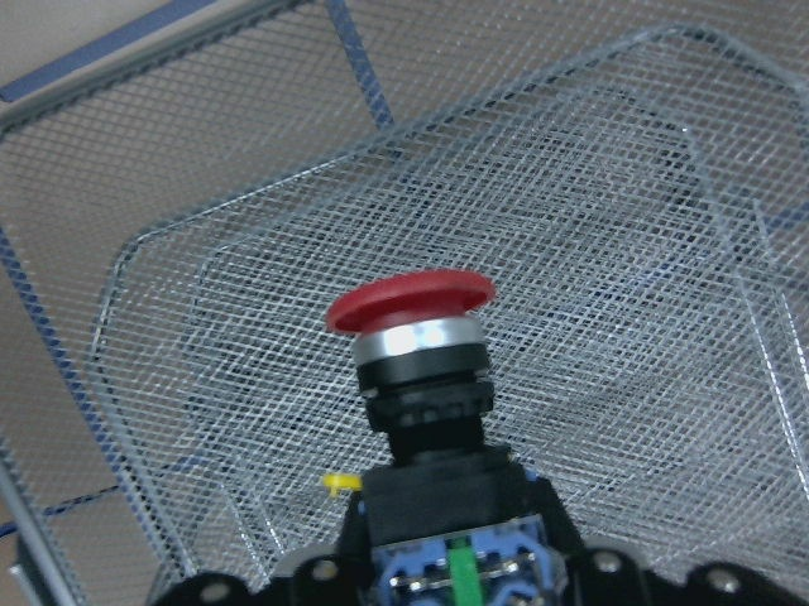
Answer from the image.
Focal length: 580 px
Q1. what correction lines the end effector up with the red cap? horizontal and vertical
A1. Left by 0.006 meters and up by 0.064 meters

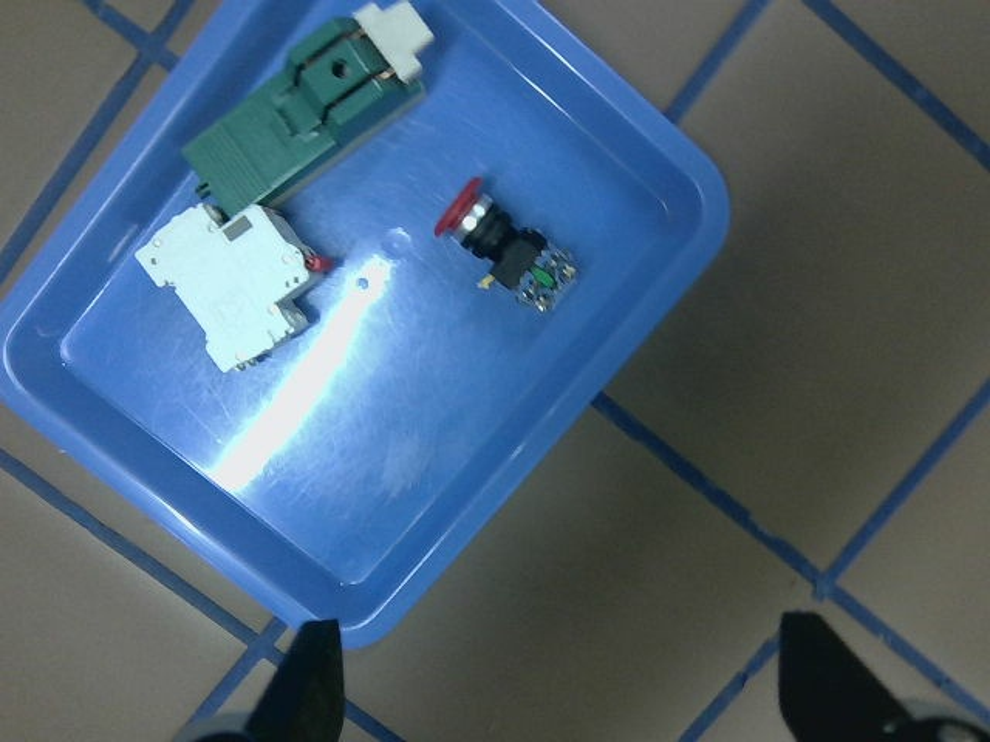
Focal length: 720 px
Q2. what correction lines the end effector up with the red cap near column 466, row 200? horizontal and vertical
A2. Left by 0.029 meters and up by 0.123 meters

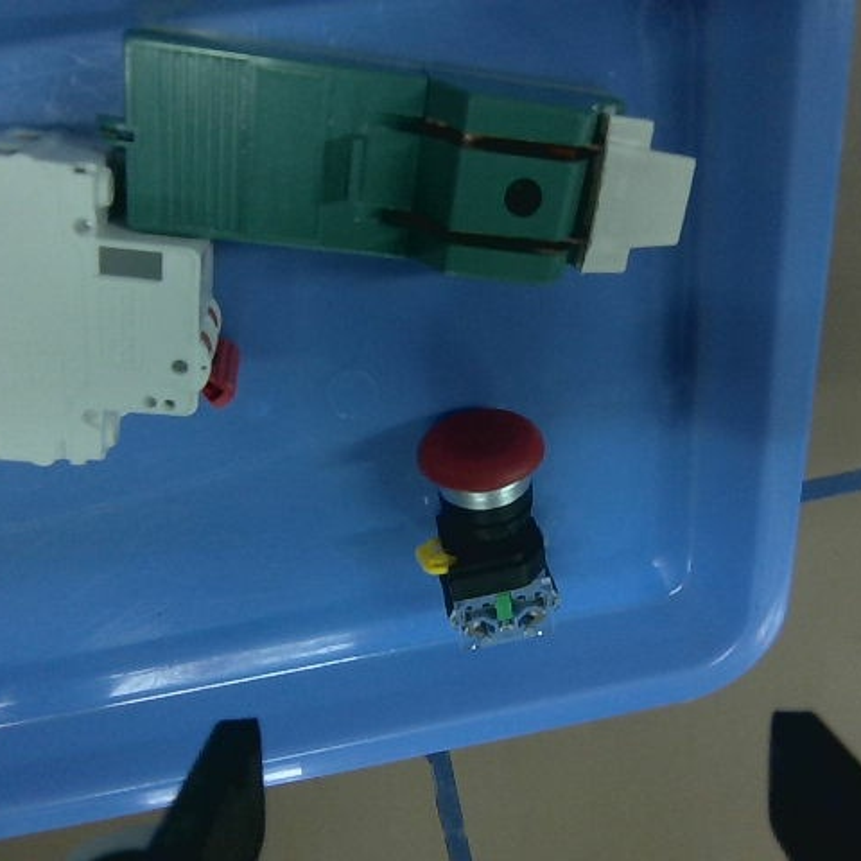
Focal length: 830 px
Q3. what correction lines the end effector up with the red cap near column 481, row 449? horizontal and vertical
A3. Left by 0.002 meters and up by 0.044 meters

